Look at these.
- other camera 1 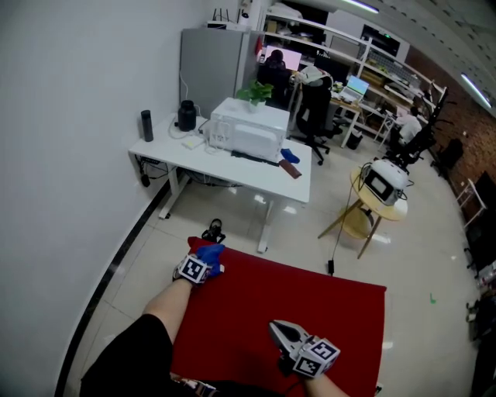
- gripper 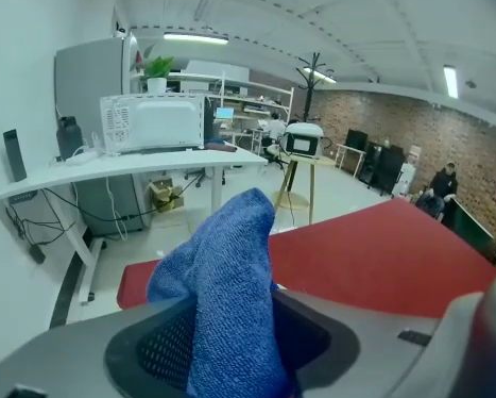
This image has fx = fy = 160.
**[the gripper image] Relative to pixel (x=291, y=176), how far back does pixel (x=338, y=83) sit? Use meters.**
2.38

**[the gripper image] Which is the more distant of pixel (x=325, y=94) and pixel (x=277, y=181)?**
pixel (x=325, y=94)

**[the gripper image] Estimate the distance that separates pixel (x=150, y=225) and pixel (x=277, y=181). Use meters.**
2.17

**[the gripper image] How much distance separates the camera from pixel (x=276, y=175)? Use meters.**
3.20

